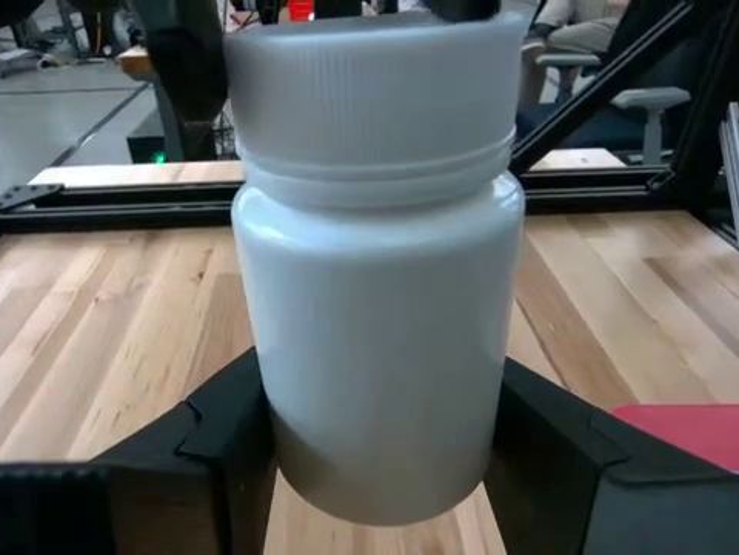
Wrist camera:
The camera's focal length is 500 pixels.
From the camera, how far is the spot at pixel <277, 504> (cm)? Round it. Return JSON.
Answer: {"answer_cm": 26}
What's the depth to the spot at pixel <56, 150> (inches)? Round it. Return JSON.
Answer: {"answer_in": 122}
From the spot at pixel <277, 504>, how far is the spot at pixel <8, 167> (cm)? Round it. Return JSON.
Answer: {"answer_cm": 348}
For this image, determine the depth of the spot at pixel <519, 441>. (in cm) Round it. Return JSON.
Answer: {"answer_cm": 8}
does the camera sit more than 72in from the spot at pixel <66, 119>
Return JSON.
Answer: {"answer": true}
